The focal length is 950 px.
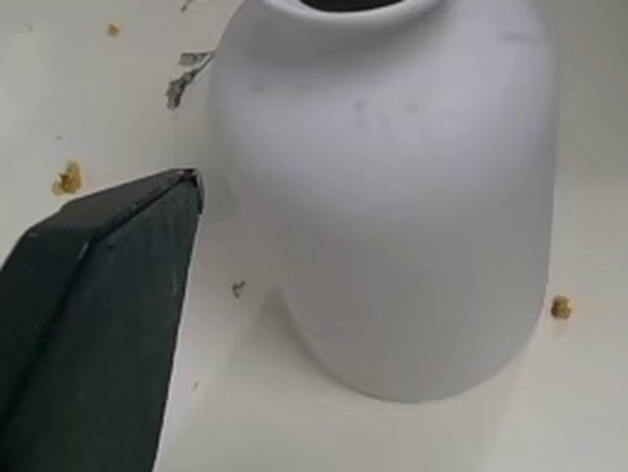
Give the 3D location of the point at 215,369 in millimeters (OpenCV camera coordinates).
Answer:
(-26, 37, 272)

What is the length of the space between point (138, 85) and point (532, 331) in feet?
0.53

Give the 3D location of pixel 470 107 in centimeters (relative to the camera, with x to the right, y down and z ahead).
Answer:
(3.0, -2.4, 17.6)

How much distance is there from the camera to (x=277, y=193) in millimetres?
189

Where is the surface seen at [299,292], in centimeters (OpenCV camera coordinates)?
(-0.3, 1.3, 22.1)

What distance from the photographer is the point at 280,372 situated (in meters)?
0.27

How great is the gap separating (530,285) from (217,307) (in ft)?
0.31

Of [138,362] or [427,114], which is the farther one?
[427,114]

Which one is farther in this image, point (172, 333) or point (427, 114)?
point (427, 114)

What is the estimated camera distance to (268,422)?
0.26 metres

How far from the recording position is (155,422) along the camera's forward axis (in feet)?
0.30

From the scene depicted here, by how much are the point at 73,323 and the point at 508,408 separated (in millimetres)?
196

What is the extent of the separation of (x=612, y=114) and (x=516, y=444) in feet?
0.37

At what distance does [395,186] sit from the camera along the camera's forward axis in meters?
0.18

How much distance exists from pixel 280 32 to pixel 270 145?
2.2 cm

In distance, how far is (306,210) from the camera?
18.8 cm

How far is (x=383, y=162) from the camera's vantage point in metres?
0.18

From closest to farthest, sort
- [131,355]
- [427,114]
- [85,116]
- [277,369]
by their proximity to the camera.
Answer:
[131,355], [427,114], [277,369], [85,116]

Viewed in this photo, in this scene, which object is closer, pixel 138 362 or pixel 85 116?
pixel 138 362

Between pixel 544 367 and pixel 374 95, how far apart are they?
0.12m

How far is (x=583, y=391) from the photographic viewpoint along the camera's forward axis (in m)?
0.25

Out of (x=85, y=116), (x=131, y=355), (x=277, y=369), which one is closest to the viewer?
(x=131, y=355)

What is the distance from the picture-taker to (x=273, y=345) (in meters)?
0.27
